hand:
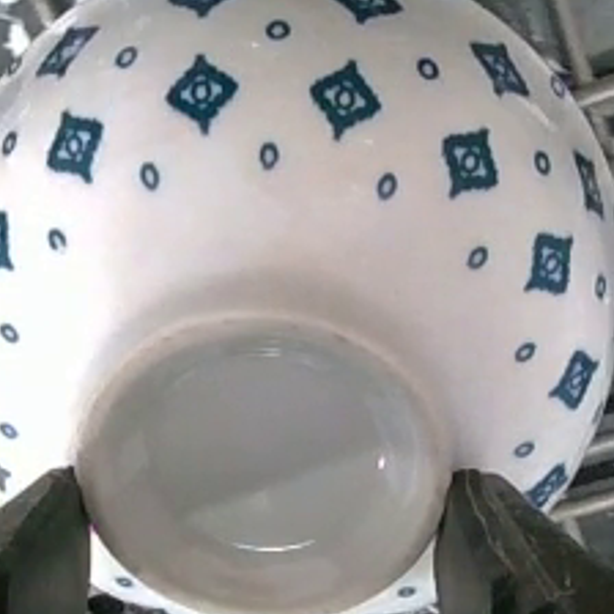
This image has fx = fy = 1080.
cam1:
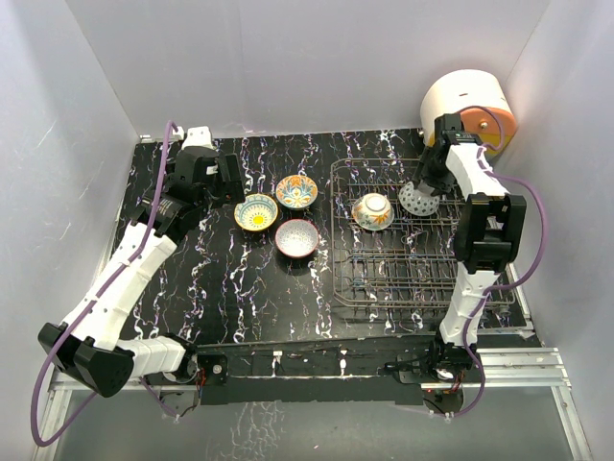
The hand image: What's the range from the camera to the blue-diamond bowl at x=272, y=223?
Approximately 13.4 cm.

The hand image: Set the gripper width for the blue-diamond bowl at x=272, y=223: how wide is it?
Approximately 10.2 cm.

